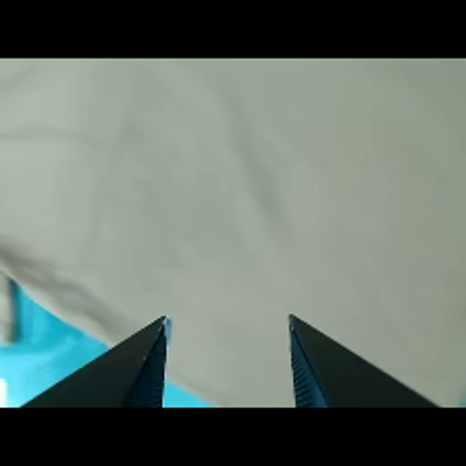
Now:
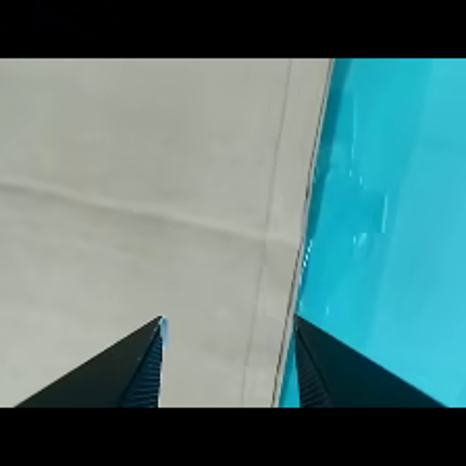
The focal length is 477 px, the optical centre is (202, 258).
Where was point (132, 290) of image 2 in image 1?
[295, 254]
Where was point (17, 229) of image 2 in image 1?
[194, 190]
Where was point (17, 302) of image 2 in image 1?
[185, 260]
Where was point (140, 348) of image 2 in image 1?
on the gripper
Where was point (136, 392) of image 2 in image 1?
on the gripper
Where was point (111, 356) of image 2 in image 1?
on the gripper
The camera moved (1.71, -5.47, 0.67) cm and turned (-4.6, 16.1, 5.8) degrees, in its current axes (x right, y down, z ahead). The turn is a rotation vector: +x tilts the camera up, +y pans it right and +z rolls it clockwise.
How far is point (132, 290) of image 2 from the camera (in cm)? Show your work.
In image 1: (295, 254)
Lens distortion: small
Corrected for the turn = (295, 254) rotated by (4.6, -16.1, -5.8) degrees = (157, 213)
Disparity in y = 213 - 290 = -77 px
Pixels from centre = 213 - 258 = -45 px
Depth = (focal length * move down - pixels from centre * move ahead) / disparity = (477 * (-5.47) - (-45) * 0.67) / (-77) = (-2609.19 - (-30.15)) / (-77) = -2579.04 / (-77) = 33.5 cm
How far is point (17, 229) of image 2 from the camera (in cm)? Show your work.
In image 1: (194, 190)
Lens distortion: small
Corrected for the turn = (194, 190) rotated by (4.6, -16.1, -5.8) degrees = (45, 154)
Disparity in y = 154 - 229 = -75 px
Pixels from centre = 154 - 258 = -104 px
Depth = (focal length * move down - pixels from centre * move ahead) / disparity = (477 * (-5.47) - (-104) * 0.67) / (-75) = (-2609.19 - (-69.68)) / (-75) = -2539.51 / (-75) = 33.9 cm
